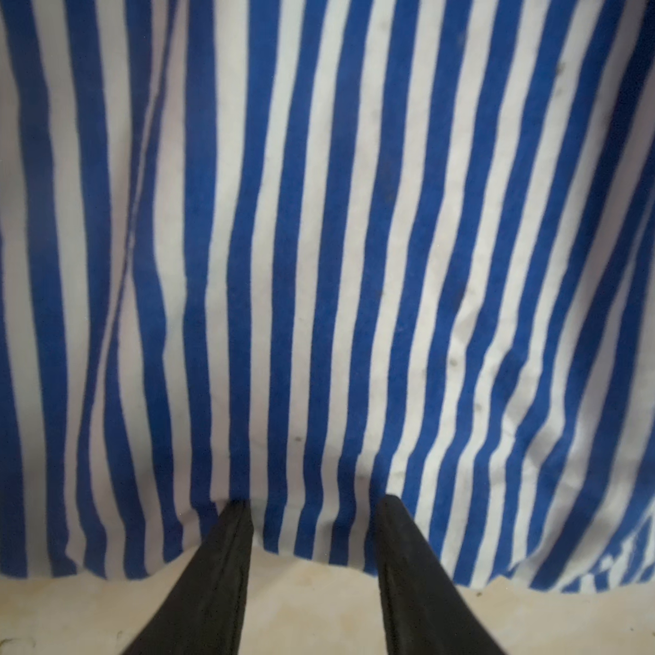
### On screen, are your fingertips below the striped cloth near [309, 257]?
yes

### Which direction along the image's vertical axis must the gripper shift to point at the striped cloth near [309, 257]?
up

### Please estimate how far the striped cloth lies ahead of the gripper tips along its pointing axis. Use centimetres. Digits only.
1.0

